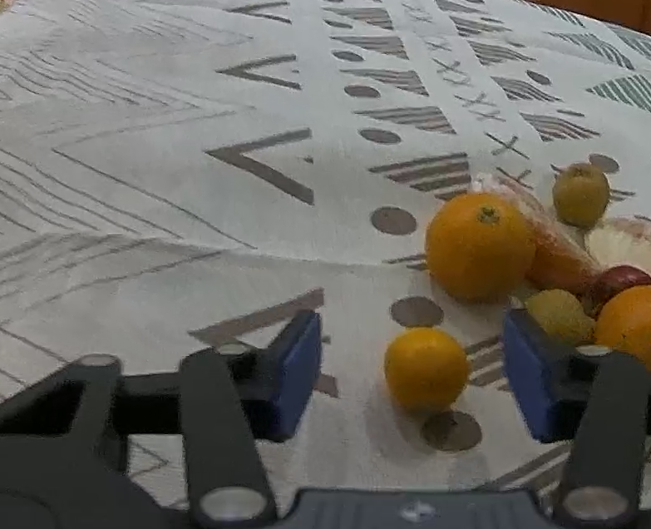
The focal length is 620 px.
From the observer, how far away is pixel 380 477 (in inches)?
6.36

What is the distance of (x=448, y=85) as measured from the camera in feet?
1.104

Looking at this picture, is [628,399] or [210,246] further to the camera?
[210,246]

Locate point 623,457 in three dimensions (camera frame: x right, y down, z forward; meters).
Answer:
(0.036, 0.025, 0.068)

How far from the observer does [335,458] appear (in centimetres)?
16.3

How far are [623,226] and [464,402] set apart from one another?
0.391 feet

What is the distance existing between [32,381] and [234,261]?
0.081 meters

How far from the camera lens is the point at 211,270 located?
20.5cm

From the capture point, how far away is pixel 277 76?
306 millimetres

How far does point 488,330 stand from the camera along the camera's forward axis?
20.8 cm

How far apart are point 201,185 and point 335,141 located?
0.209 ft

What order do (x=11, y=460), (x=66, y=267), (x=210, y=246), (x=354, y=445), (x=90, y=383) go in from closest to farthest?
(x=11, y=460), (x=90, y=383), (x=354, y=445), (x=66, y=267), (x=210, y=246)

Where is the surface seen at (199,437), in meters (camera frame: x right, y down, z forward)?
(-0.017, 0.023, 0.079)

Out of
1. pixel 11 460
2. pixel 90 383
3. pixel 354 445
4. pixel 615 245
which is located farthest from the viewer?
pixel 615 245

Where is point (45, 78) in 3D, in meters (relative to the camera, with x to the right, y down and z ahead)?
(-0.139, -0.084, 0.270)

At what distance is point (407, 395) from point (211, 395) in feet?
0.306

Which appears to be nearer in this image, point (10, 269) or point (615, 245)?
point (10, 269)

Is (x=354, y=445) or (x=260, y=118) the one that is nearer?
(x=354, y=445)

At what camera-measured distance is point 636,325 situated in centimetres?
17.1

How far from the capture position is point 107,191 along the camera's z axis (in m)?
0.221

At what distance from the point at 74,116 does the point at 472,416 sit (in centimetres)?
20.0

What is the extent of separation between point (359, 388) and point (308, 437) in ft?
0.081

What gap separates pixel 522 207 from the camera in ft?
0.747
